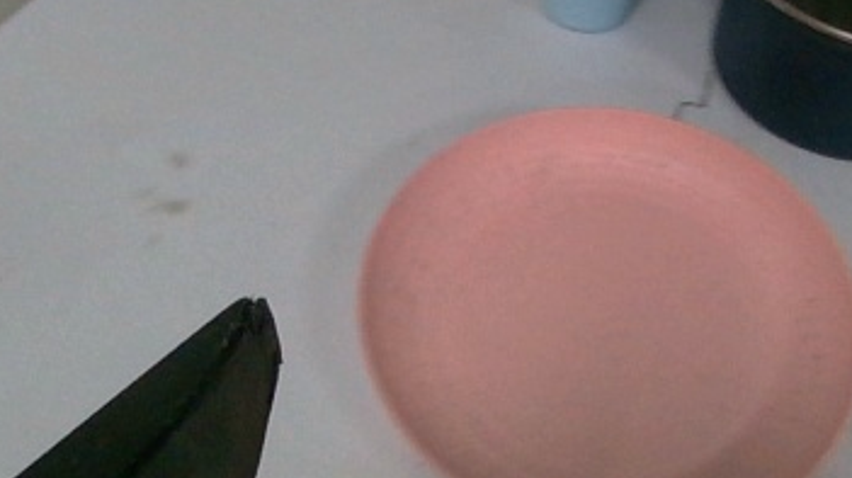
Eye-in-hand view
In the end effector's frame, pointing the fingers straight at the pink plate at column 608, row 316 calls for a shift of 0.4 inches right and 9.5 inches down.
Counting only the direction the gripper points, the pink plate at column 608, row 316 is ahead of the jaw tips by 10.4 inches.
